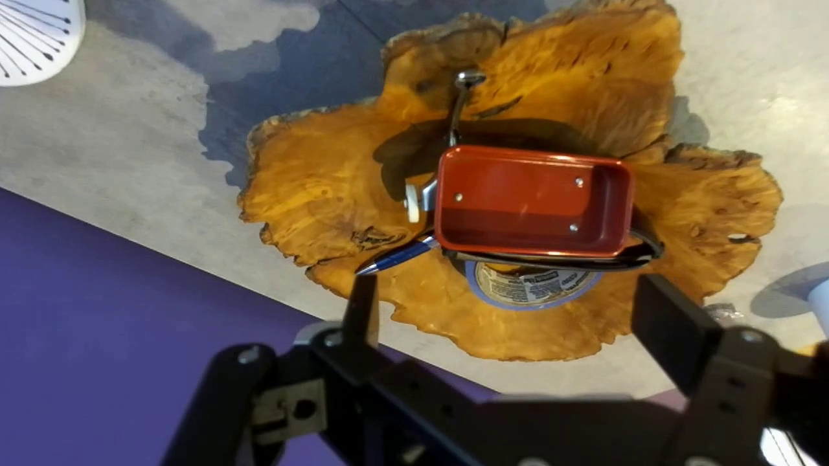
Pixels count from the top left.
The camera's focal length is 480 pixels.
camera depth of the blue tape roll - 337 millimetres.
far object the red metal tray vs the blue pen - The blue pen.
